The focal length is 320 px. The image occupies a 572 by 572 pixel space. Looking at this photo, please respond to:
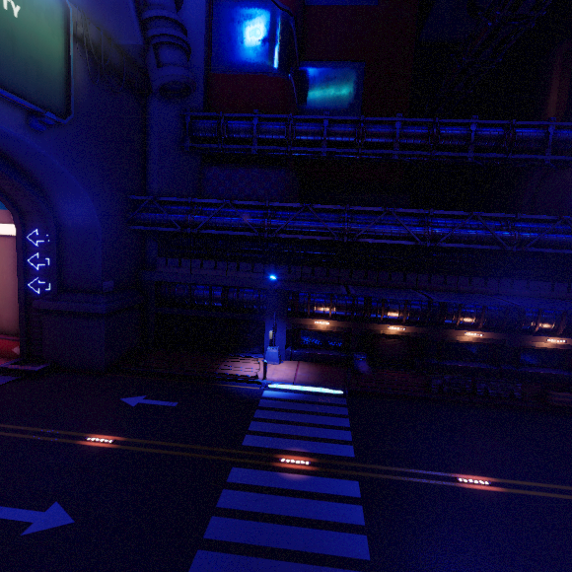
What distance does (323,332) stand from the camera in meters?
22.5

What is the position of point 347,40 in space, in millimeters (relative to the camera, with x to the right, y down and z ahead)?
(6043, -23813, 30179)

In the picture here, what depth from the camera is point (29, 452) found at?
1211 cm

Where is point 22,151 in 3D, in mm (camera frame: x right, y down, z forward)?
(-12079, -6183, 14866)

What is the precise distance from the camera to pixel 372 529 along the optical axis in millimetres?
9292

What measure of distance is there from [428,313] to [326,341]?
7.16 meters

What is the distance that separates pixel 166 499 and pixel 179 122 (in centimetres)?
2309

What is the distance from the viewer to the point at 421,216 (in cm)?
1986

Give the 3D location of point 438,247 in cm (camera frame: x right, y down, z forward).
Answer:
(1000, -254, 2026)

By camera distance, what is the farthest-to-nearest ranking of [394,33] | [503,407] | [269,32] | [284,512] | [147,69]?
[394,33]
[269,32]
[147,69]
[503,407]
[284,512]

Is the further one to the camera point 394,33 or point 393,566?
point 394,33

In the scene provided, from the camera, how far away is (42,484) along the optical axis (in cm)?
1058

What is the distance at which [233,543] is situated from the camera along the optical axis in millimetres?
8723

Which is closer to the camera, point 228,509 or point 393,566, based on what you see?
point 393,566

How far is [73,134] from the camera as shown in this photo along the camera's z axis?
1622cm

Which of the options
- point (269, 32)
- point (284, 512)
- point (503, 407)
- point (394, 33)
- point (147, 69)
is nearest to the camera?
point (284, 512)

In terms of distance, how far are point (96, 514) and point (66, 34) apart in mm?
19352

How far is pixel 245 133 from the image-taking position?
2306 cm

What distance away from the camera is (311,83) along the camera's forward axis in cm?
3126

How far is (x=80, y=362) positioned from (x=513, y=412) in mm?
24687

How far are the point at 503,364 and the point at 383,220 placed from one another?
12.8 meters

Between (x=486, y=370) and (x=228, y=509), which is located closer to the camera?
(x=228, y=509)

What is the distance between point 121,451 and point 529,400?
20.6 m
